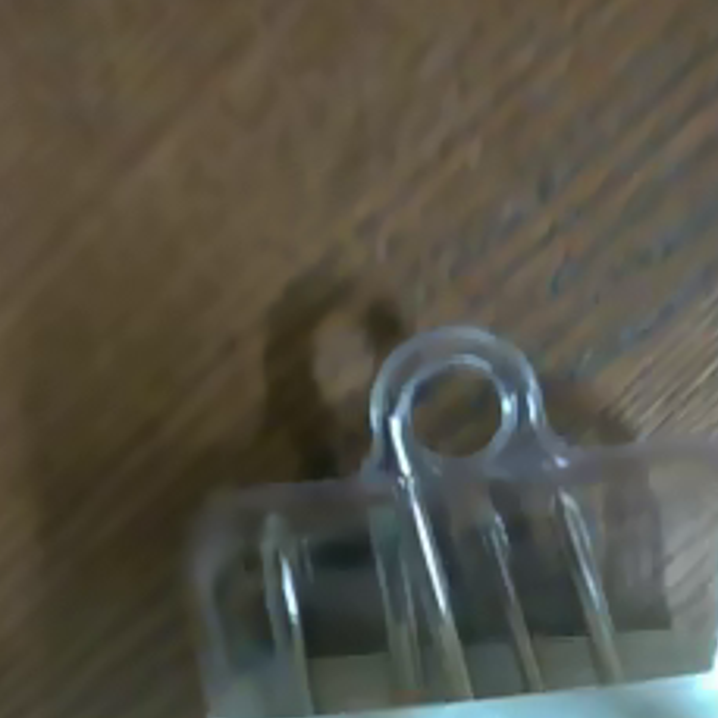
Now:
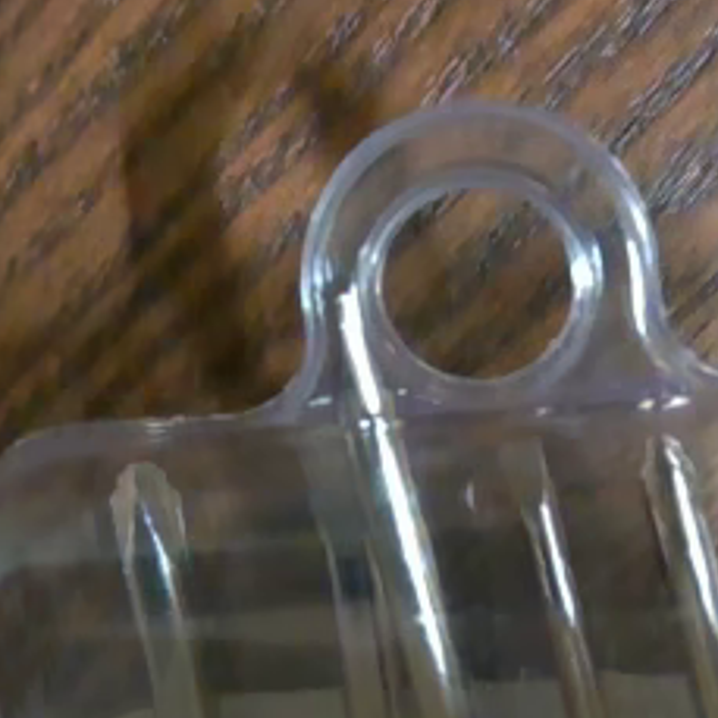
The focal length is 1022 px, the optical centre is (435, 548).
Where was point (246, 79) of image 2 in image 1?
[344, 308]
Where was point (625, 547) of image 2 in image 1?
[554, 565]
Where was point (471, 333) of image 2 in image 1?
[465, 444]
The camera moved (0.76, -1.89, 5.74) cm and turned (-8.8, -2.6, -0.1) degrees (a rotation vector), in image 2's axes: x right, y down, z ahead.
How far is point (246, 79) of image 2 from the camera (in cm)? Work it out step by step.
Match in image 1: (344, 308)
Lens distortion: small
Without the rotation = (344, 308) rotated by (8.8, 2.6, 0.1) degrees = (388, 136)
Parallax in x = 388 − 246 = 142 px
Pixels from centre = 388 − 435 = -47 px
Depth = (focal length × move right − pixels from centre × move ahead) / parallax = (1022 × 0.76 − (-47) × 5.74) / 142 = (776.72 − (-269.78)) / 142 = 1046.5 / 142 = 7.4 cm
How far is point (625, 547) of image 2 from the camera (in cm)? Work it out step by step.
Match in image 1: (554, 565)
Lens distortion: small
Without the rotation = (554, 565) rotated by (8.8, 2.6, 0.1) degrees = (603, 407)
Parallax in y = 407 − 547 = -140 px
Pixels from centre = 407 − 548 = -141 px
Depth = (focal length × move down − pixels from centre × move ahead) / parallax = (1022 × (-1.89) − (-141) × 5.74) / (-140) = (-1931.58 − (-809.34)) / (-140) = -1122.24 / (-140) = 8.0 cm
